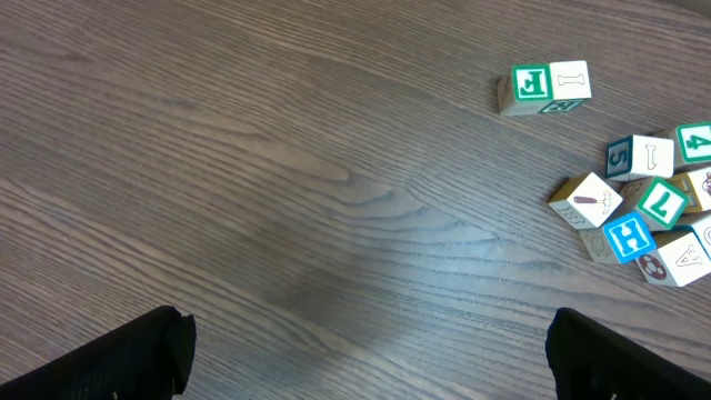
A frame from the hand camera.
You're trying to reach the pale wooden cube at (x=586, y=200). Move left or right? right
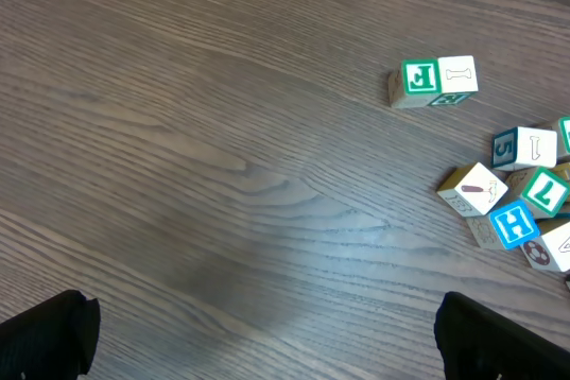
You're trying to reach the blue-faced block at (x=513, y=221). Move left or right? right
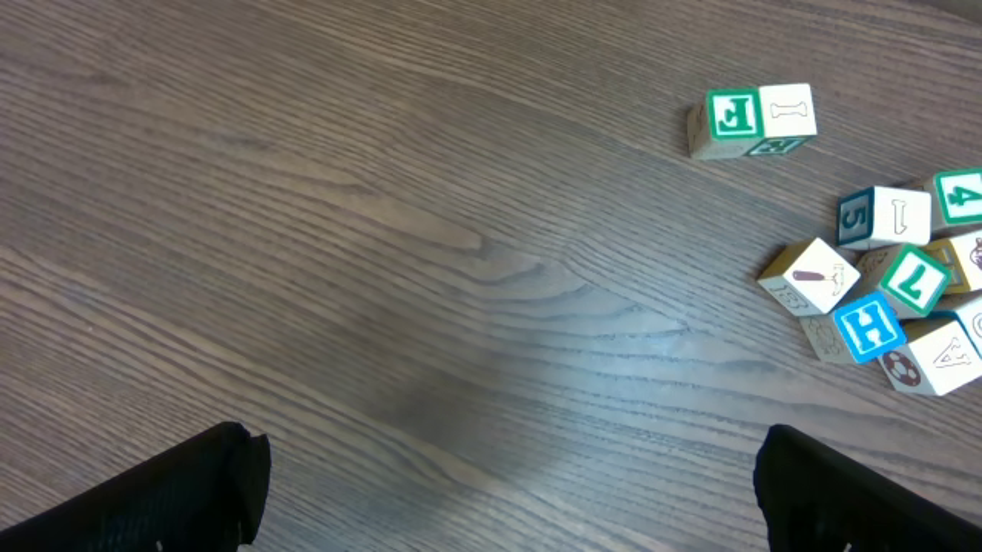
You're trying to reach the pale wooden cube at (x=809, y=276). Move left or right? right
